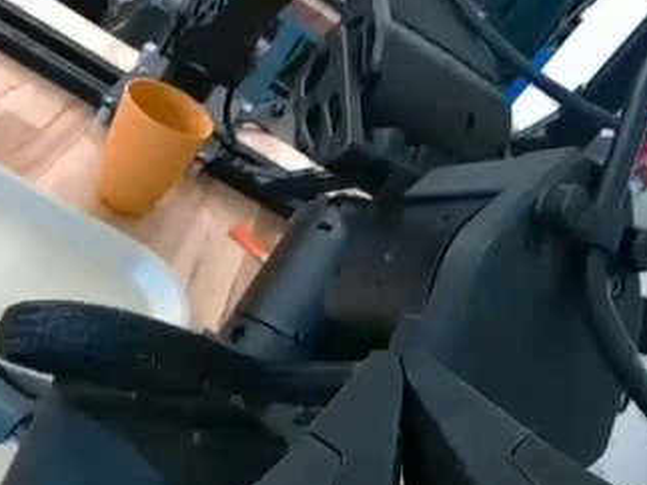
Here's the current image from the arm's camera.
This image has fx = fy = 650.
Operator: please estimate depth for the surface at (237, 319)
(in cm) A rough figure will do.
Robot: Somewhere near 22 centimeters.
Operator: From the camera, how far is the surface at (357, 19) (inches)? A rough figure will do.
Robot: Depth: 9 inches.
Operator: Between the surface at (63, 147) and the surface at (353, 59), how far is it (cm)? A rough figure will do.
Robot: Around 47 centimeters.
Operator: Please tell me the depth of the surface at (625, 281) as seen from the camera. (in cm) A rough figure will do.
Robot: Roughly 18 centimeters.
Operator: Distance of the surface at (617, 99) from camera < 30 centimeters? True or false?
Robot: False.
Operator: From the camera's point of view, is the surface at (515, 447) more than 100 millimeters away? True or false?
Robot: False.
